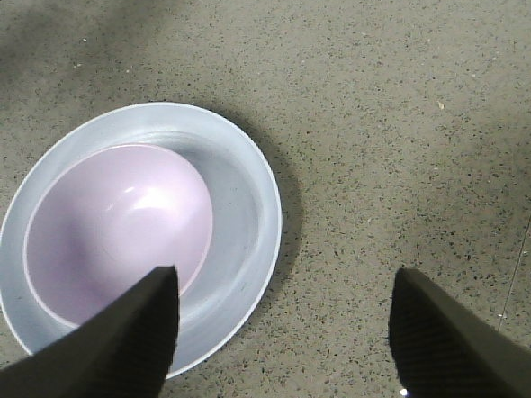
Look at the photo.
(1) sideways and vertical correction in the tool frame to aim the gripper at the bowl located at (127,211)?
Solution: 13.0cm left, 7.7cm down
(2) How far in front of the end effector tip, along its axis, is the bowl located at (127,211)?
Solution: 23.7cm
